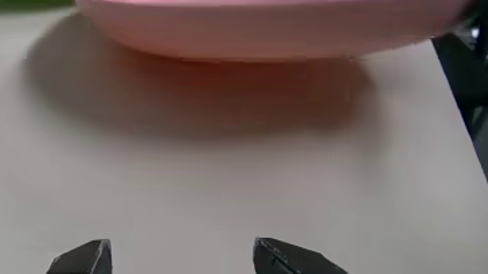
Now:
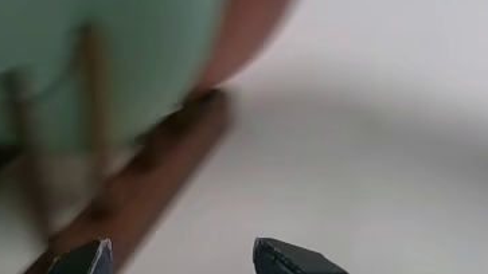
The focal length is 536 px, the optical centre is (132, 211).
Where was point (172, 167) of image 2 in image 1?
out of view
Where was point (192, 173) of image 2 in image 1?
out of view
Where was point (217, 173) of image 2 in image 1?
out of view
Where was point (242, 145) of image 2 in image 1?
out of view
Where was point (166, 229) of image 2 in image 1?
out of view
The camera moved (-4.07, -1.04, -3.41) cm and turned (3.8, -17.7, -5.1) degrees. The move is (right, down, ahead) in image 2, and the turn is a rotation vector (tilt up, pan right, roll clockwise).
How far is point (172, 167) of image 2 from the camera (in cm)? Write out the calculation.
In image 1: out of view, so can't triangulate
Depth by eye ~ 25.2 cm
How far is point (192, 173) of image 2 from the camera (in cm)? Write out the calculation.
In image 1: out of view, so can't triangulate
Depth by eye ~ 27.0 cm
